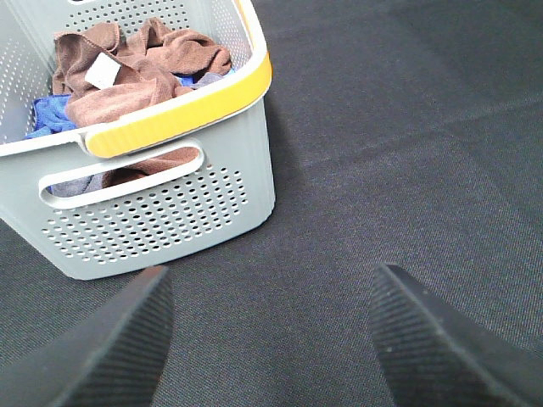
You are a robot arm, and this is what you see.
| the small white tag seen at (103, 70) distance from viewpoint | 44.1 centimetres. |
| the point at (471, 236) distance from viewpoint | 40.5 centimetres. |
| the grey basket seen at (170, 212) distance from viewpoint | 36.2 centimetres. |
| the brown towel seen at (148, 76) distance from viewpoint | 48.3 centimetres. |
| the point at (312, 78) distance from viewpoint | 59.8 centimetres. |
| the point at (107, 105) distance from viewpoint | 43.3 centimetres. |
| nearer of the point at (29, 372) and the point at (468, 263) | The point at (29, 372). |
